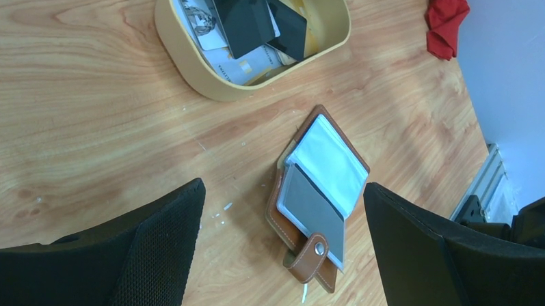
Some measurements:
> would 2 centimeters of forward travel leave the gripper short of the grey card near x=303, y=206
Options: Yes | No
Yes
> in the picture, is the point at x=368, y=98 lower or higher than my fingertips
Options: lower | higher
higher
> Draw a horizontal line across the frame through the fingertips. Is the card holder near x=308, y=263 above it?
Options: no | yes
no
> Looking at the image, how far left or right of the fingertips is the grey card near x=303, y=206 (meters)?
Right by 0.015 meters
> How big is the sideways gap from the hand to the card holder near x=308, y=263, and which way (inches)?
Right by 0.7 inches
